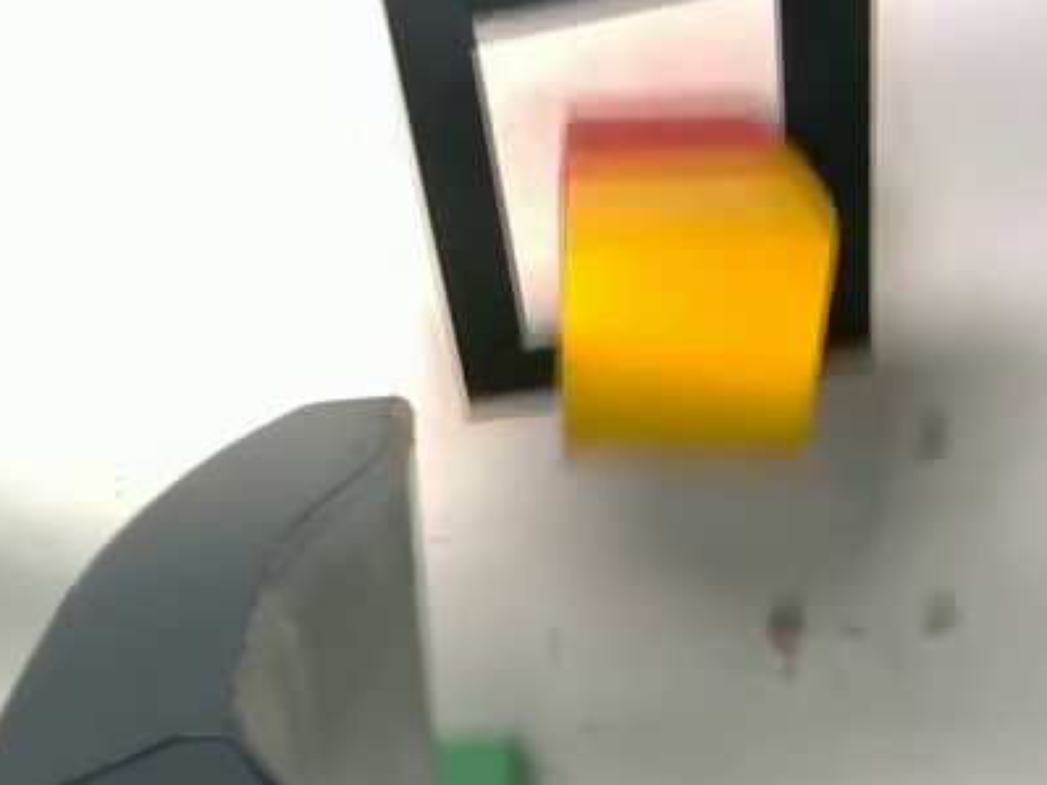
How wide do my fingers need to spread to hold the yellow cube at (694, 295)? [cm] A rough figure will do. -> 4 centimeters
Which is more close to camera, the red cube at (667, 132) or the yellow cube at (694, 295)? -> The yellow cube
Length of the straight line joining the yellow cube at (694, 295) and the green cube at (478, 773)? [cm] A rough figure will do. -> 19 centimeters
